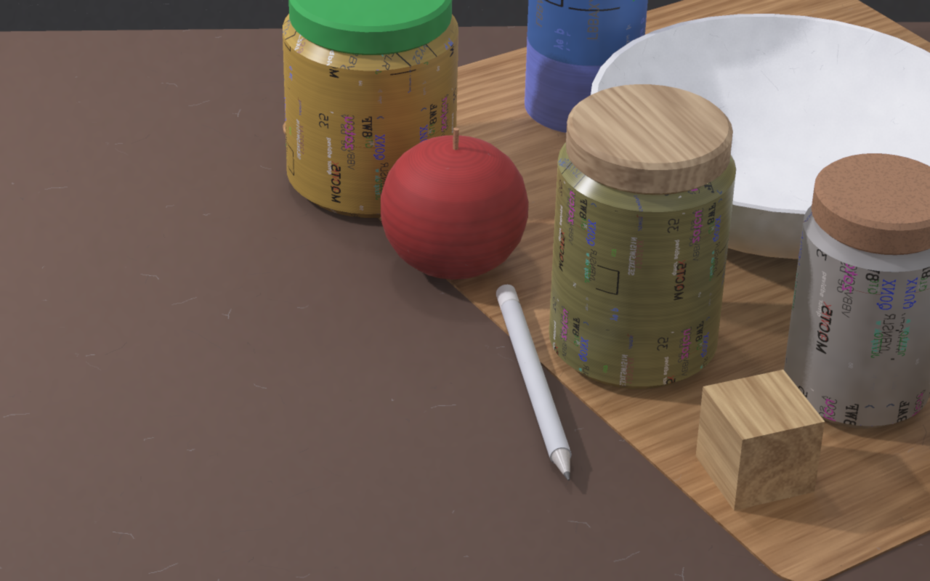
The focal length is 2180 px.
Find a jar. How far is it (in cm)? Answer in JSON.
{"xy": [864, 293], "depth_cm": 87.2}
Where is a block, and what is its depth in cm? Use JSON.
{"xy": [759, 439], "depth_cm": 85.4}
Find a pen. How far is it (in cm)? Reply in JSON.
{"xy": [535, 379], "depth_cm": 92.6}
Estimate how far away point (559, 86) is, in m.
1.100
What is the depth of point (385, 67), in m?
0.992
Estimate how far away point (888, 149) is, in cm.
107.7
